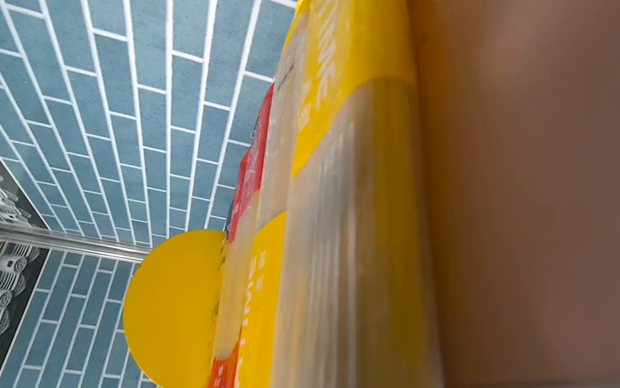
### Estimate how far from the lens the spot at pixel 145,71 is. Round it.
About 40 cm.

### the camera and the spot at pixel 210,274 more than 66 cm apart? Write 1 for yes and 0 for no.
0

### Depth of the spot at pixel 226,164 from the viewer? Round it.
Somewhere near 55 cm.

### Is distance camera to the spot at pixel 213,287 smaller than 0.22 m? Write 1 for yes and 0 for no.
0

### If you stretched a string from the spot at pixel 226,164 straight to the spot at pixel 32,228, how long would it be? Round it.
approx 58 cm

